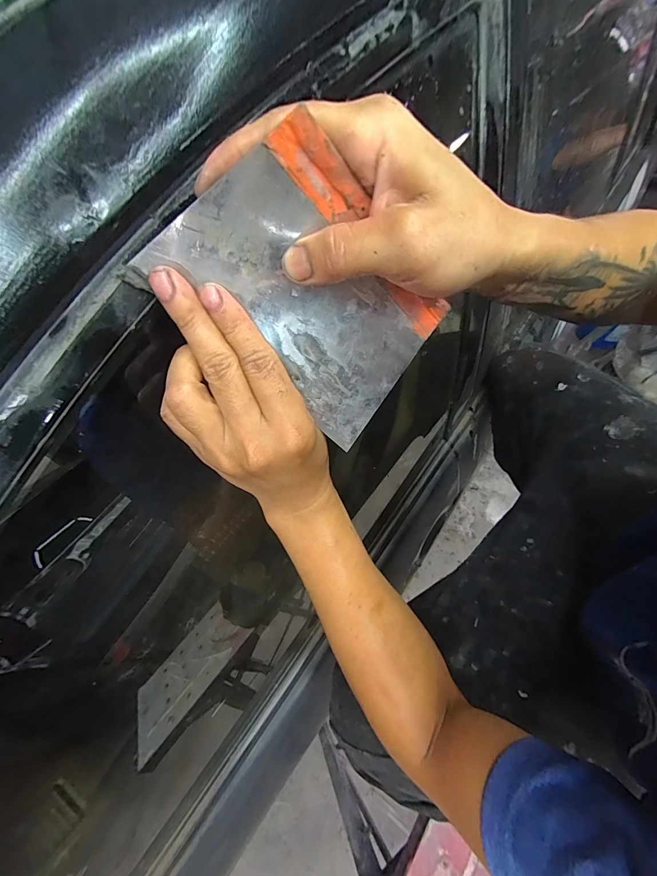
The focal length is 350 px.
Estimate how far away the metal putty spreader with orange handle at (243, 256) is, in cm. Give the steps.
Endpoints: (202, 193), (414, 358)
Physical size ~ 13.7 cm
Apparent size = sqrt((414 - 202)**2 + (358 - 193)**2) = 269 px
Distance from the camera = focal length * physical size / apparent size = 350 * 13.7 / 269 = 17.8 cm
